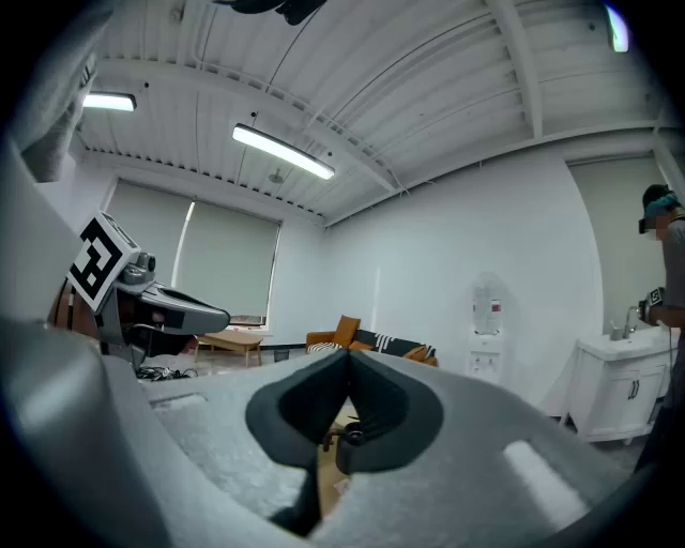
The spot at x=409, y=192 nearer to the lens than the spot at x=352, y=297? (yes/no)

Yes.

how far the spot at x=409, y=192 from the spot at x=438, y=167

0.59 metres.

How far is the spot at x=460, y=149 located from the spot at x=352, y=297?

2.68 metres.

the spot at x=460, y=149 vs the spot at x=370, y=280, which is further away

The spot at x=370, y=280.

Check whether the distance from the camera to the spot at x=465, y=274 exceeds 1 metre. (yes/no)

Yes.

Guess how far the spot at x=469, y=243 is from the lens.

1.51 metres.

Give the depth of the spot at x=438, y=167 relative to the camera.

1.69 metres.

How far is the spot at x=465, y=274 away from the spot at x=370, y=280?

1.35 metres.

